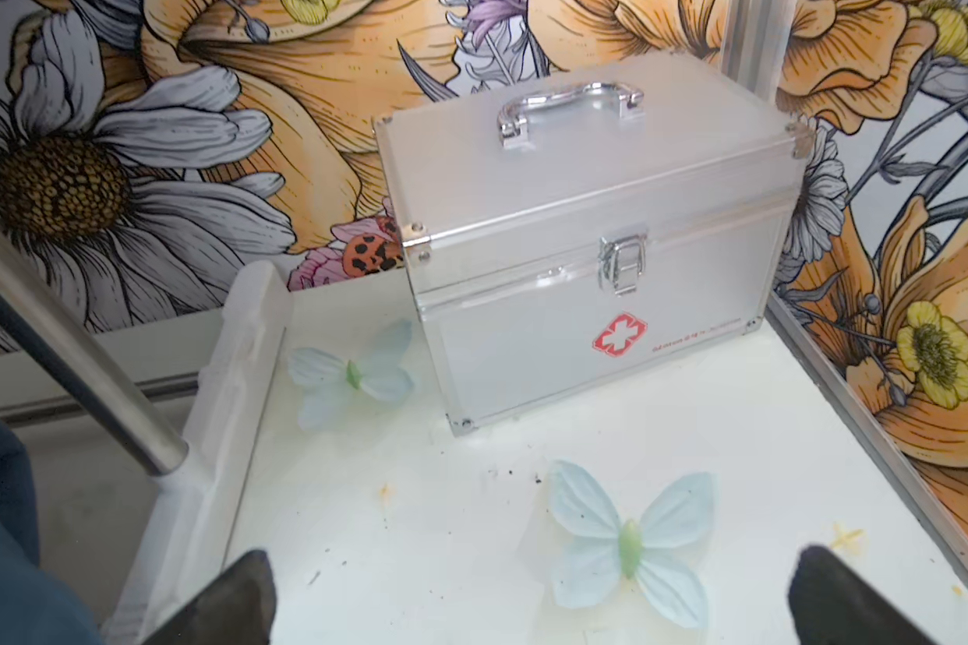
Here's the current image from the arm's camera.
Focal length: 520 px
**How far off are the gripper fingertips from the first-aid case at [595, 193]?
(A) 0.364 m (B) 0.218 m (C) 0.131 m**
B

